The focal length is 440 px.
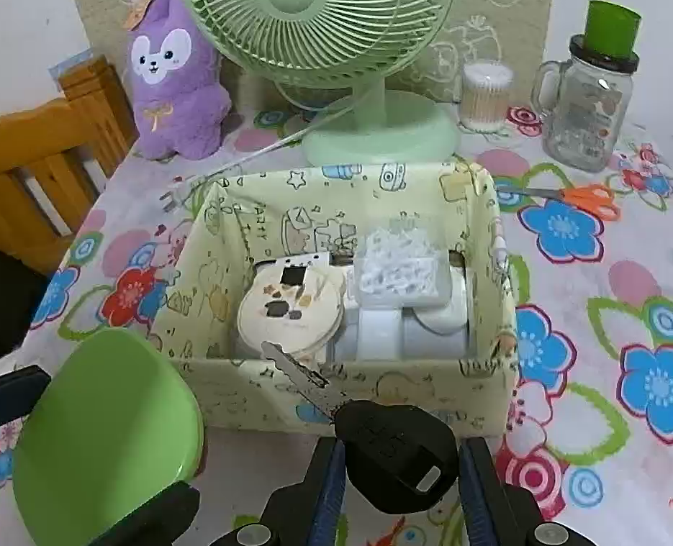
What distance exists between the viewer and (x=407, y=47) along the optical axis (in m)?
0.312

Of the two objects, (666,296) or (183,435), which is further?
(666,296)

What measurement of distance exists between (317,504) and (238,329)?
221 mm

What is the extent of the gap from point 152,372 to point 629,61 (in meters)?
0.443

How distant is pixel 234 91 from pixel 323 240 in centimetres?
34.5

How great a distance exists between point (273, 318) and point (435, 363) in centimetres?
13.6

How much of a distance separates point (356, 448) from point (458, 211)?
0.737 feet

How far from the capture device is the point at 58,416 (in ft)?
0.452

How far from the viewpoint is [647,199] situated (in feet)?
1.262

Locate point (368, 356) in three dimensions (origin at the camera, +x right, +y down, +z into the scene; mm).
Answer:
(18, 48, 252)

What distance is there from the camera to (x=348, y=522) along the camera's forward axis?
238 millimetres

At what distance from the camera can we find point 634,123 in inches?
19.08

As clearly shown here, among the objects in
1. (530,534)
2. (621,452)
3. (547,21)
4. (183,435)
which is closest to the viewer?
(530,534)

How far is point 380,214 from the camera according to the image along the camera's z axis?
315 millimetres

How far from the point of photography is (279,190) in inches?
12.20

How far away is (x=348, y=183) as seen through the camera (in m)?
0.301

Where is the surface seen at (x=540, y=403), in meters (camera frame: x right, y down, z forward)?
(0.138, 0.087, 0.267)

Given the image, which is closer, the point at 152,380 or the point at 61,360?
the point at 152,380

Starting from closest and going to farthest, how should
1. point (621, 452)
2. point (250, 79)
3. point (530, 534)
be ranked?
point (530, 534) → point (621, 452) → point (250, 79)

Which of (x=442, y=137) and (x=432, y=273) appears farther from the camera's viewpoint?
(x=442, y=137)

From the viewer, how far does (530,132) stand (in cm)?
47.6

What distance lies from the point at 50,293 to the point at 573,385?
1.665ft

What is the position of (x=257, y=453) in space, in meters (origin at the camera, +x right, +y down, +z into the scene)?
(-0.056, 0.118, 0.276)
